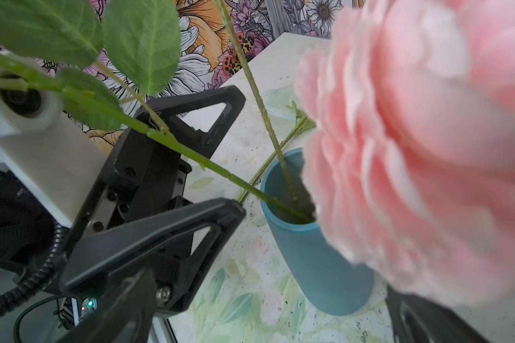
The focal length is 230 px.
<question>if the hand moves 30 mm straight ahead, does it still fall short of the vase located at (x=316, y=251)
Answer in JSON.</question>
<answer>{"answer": true}</answer>
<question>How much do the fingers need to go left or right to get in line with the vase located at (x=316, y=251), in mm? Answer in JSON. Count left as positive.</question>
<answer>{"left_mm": -35}</answer>
